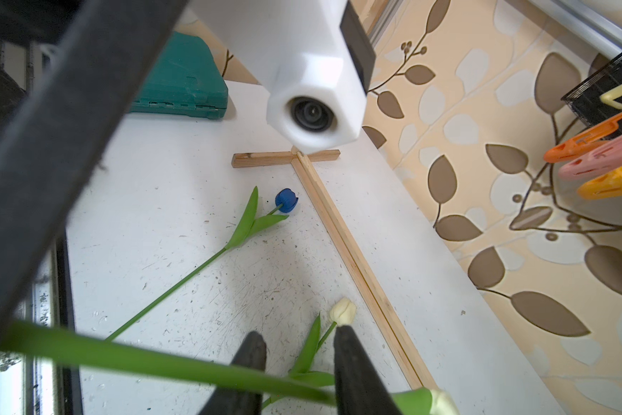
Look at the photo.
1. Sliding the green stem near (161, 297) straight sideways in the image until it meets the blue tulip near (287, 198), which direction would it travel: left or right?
right
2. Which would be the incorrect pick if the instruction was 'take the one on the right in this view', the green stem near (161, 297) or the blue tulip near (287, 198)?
the green stem
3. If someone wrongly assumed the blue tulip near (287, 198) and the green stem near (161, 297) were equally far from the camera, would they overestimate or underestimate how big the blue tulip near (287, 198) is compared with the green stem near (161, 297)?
underestimate
